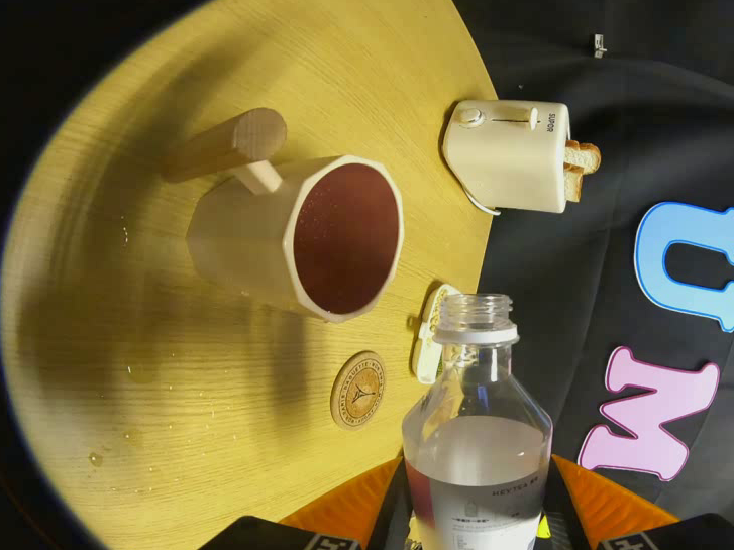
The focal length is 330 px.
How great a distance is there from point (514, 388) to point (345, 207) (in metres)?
0.130

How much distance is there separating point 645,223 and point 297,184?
29.32 inches

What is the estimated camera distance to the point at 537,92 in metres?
0.731

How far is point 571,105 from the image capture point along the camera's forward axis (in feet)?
2.196

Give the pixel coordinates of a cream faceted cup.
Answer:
[299, 239]

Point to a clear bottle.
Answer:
(476, 451)

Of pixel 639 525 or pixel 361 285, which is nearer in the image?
pixel 639 525

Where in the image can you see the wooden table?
[163,391]

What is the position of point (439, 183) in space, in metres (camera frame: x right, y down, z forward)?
(0.095, -0.154, 0.457)

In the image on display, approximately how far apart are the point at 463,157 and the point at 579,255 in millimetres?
404

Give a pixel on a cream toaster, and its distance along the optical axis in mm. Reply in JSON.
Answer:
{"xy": [510, 153], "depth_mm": 363}

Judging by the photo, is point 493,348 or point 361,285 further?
point 361,285

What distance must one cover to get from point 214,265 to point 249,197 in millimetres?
50

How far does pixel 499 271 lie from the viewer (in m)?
0.701

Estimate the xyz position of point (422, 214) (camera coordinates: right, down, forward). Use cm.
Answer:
(6.9, -9.2, 42.7)

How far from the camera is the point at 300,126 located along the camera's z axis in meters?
0.241

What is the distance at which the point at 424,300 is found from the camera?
43.3cm

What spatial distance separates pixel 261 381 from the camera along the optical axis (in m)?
0.235

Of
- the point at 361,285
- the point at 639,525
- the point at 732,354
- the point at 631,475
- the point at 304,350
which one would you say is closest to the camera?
the point at 639,525

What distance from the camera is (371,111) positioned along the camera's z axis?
30.8cm

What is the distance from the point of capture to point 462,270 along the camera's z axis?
21.50 inches

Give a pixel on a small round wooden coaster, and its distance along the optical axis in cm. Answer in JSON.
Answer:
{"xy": [358, 389], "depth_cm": 31.2}
